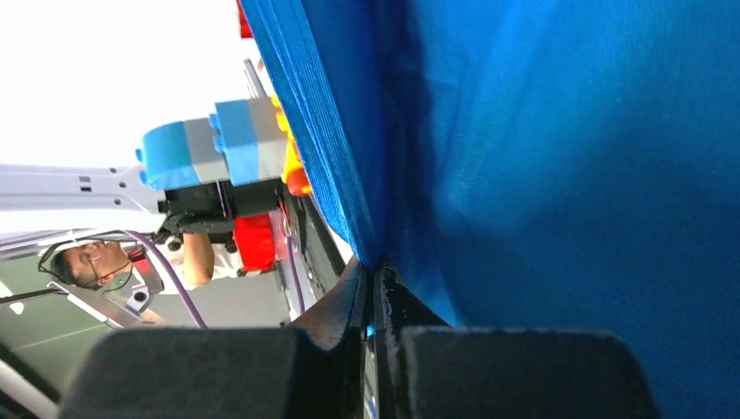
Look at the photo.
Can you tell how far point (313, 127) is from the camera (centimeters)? 11.2 cm
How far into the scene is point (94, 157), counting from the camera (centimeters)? 65.5 cm
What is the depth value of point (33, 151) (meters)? 0.610 m
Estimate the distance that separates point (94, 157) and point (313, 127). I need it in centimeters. 72.3 cm
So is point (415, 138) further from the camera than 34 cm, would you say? no
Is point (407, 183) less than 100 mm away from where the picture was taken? no
